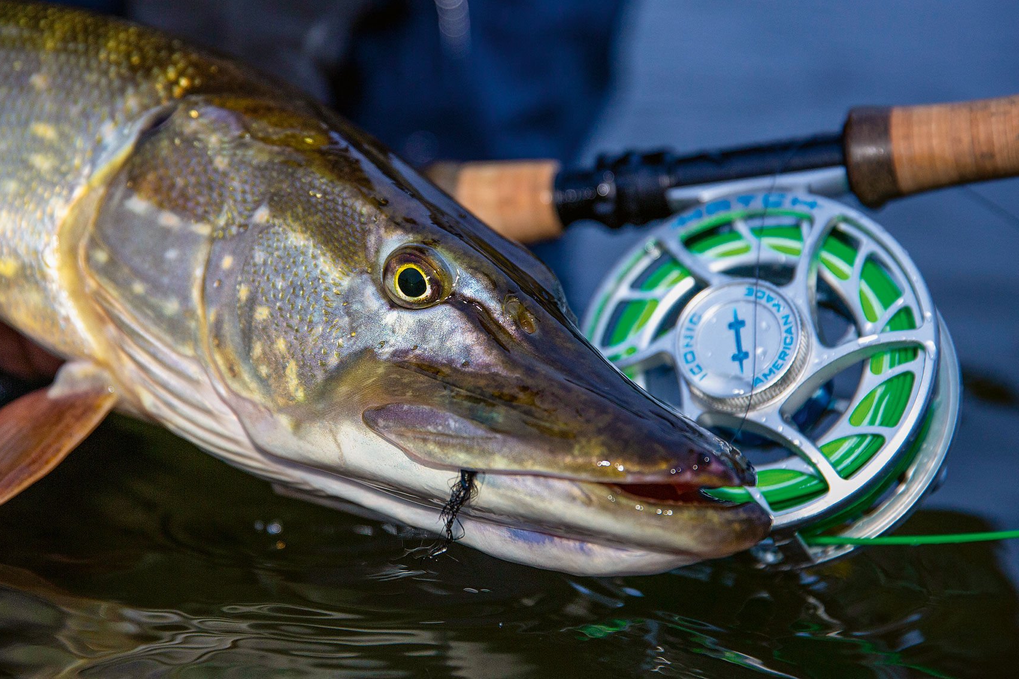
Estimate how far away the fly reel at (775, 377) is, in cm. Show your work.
Edge pixels: (683, 211), (913, 510)
True span ~ 9.8 cm
Span in the image = sqrt((913 - 683)**2 + (510 - 211)**2) = 377 px
Focal length ~ 2920 px
Distance from the camera = focal length * true span / span in the image = 2920 * 9.8 / 377 = 75.9 cm
